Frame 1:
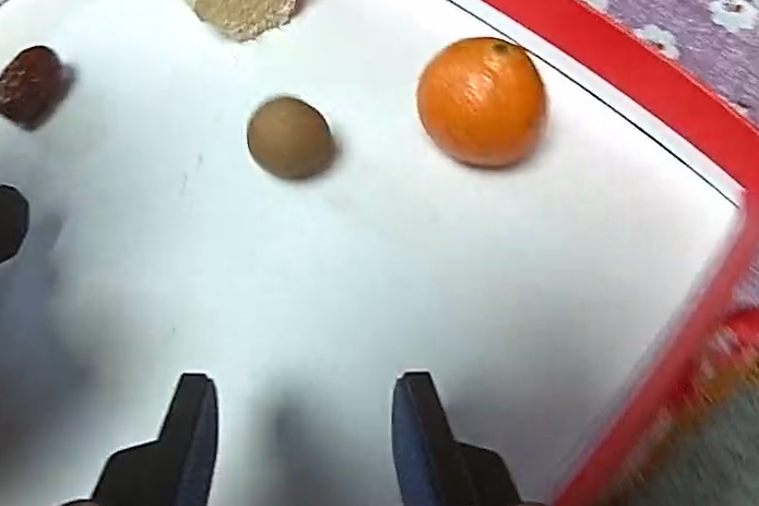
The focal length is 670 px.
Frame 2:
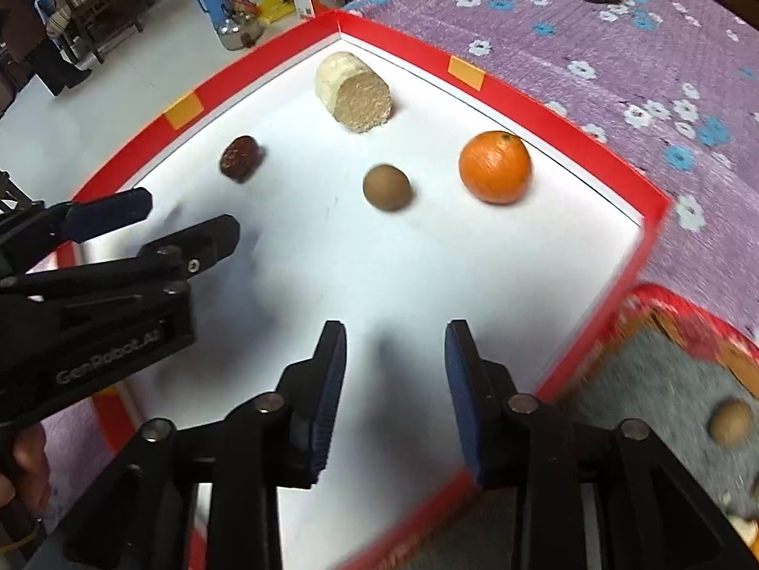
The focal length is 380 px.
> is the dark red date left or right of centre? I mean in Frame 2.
left
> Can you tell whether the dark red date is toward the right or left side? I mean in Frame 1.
left
